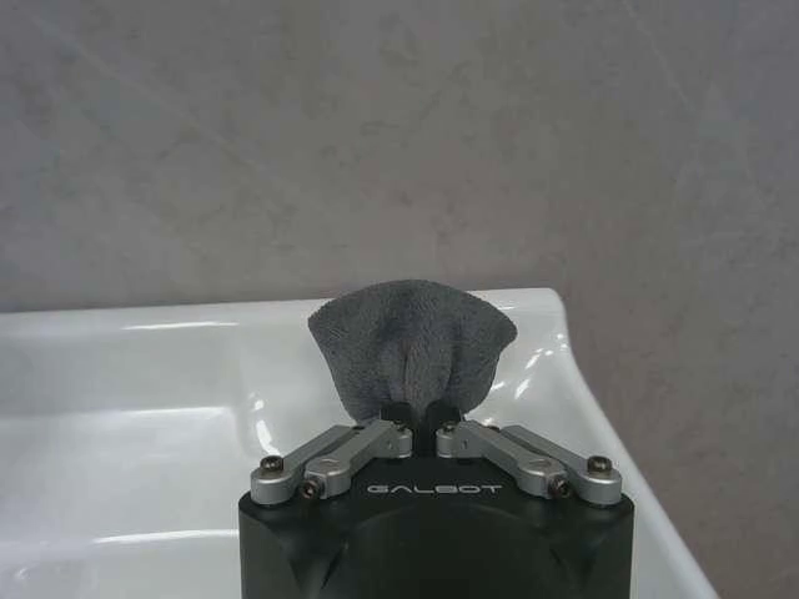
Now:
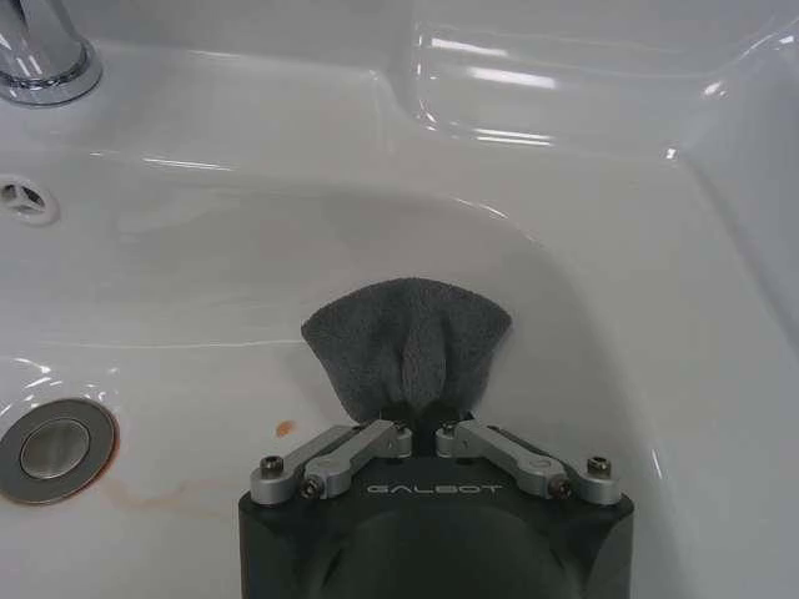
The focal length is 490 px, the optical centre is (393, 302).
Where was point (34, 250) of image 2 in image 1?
out of view
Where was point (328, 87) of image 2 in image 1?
[178, 433]
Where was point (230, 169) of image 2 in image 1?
[68, 544]
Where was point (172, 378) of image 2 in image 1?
out of view
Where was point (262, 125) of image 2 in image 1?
[110, 486]
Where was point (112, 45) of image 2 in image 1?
out of view
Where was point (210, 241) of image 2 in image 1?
out of view
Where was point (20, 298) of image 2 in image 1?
out of view
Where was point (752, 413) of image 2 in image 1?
out of view
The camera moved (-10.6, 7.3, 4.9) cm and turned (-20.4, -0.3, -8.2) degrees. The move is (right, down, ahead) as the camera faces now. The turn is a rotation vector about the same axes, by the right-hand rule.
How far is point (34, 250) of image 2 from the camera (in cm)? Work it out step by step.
Match in image 1: out of view, so can't triangulate
Depth ≈ 25.7 cm
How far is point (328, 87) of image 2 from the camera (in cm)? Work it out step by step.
Match in image 1: (178, 433)
Lens distortion: small
Corrected for the turn = (178, 433) rotated by (20.4, 0.3, 8.2) degrees = (181, 225)
Parallax in x = 181 - 328 = -147 px
Pixels from centre = 181 - 393 = -212 px
Depth = (focal length * move right - pixels from centre * move ahead) / parallax = (490 * (-10.6) - (-212) * 4.9) / (-147) = (-5194 - (-1038.8)) / (-147) = -4155.2 / (-147) = 28.3 cm
